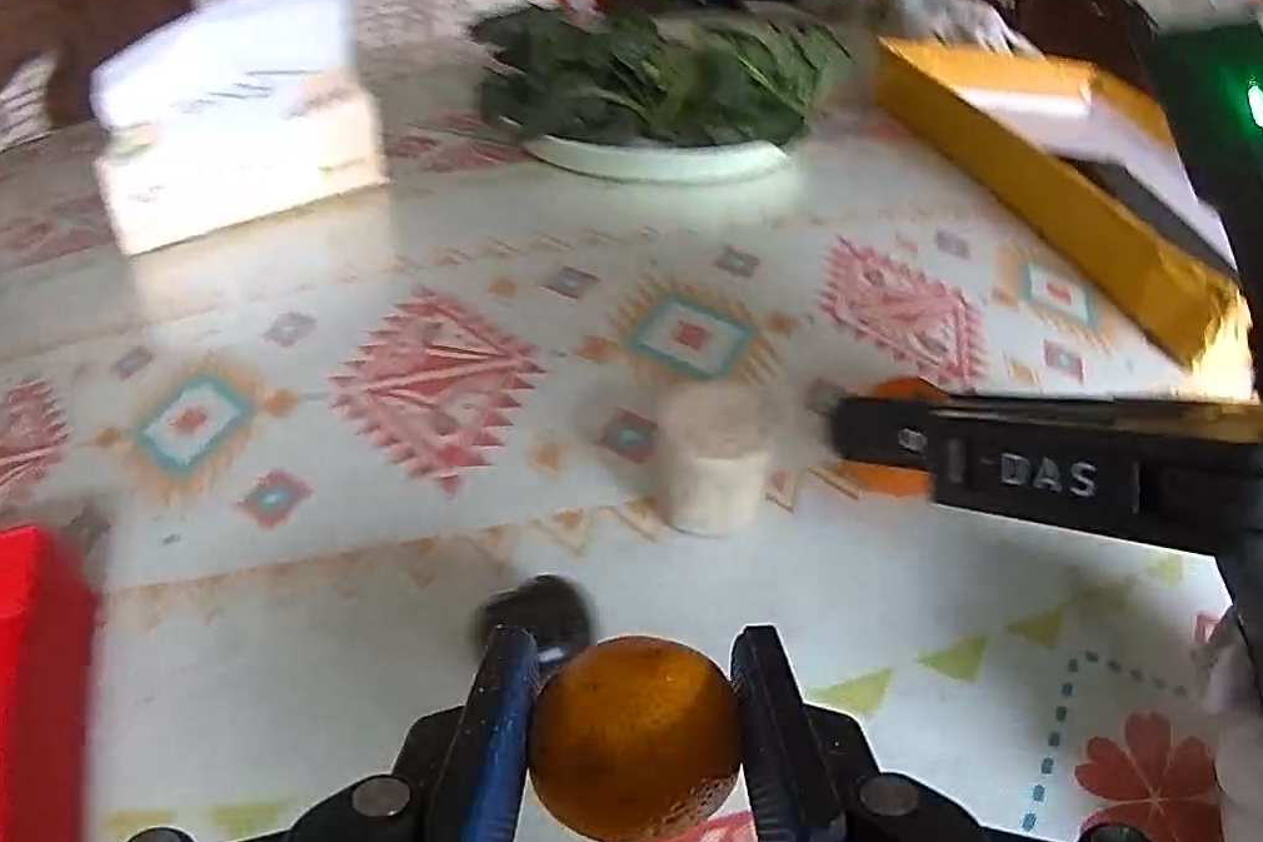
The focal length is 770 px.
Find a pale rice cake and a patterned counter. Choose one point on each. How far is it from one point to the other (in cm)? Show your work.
Pale rice cake: at (717, 457), depth: about 19.7 cm
Patterned counter: at (389, 257), depth: about 31.9 cm
Gap in the image plane: about 15.5 cm
Depth gap = 31.9 - 19.7 = 12.2 cm
Total distance = sqrt(gap in the image plane^2 + depth gap^2) = sqrt(15.5^2 + 12.2^2) = 19.7 cm
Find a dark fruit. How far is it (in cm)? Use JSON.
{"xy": [542, 607], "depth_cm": 17.7}
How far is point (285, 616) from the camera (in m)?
0.193
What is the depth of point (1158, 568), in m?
0.211
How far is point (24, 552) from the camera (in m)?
0.165
